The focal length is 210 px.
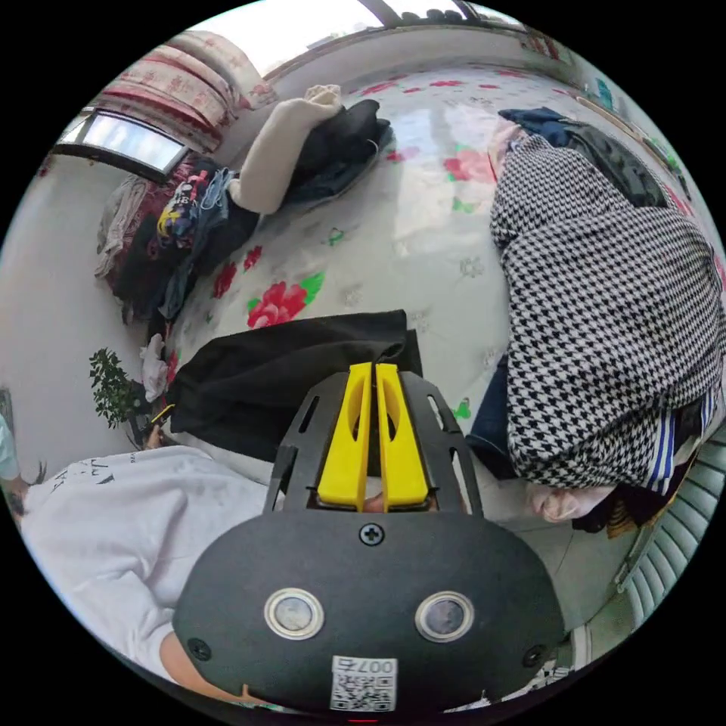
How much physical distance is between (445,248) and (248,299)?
41.9cm

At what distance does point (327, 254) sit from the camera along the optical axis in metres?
0.337

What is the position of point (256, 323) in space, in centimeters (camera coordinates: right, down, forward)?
(-22.4, -9.4, 39.9)

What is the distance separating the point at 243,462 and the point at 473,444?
0.432 metres

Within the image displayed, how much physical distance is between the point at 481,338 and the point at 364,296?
16.7 cm

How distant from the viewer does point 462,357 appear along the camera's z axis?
0.747 feet

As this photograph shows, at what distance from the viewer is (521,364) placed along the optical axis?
14.7cm

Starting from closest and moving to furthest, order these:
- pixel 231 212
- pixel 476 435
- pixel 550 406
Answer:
pixel 550 406 < pixel 476 435 < pixel 231 212

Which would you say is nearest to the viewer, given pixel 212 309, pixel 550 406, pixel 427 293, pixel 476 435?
pixel 550 406

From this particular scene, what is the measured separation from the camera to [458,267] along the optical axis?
23.9 centimetres

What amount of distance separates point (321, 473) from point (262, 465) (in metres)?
0.370

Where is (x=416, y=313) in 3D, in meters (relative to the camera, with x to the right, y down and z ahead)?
(0.064, -0.070, 0.257)

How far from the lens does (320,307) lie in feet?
1.067

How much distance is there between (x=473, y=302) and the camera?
228mm

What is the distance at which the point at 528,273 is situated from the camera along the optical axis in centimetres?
15.2

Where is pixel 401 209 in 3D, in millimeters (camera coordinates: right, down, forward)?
(59, -257, 285)

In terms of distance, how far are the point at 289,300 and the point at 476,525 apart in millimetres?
397

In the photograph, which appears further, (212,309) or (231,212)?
(212,309)

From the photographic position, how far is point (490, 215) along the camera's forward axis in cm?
22.3

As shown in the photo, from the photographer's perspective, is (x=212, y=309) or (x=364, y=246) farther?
(x=212, y=309)

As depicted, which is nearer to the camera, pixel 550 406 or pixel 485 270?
pixel 550 406

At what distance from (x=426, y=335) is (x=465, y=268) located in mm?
102

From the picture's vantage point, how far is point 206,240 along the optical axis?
455mm
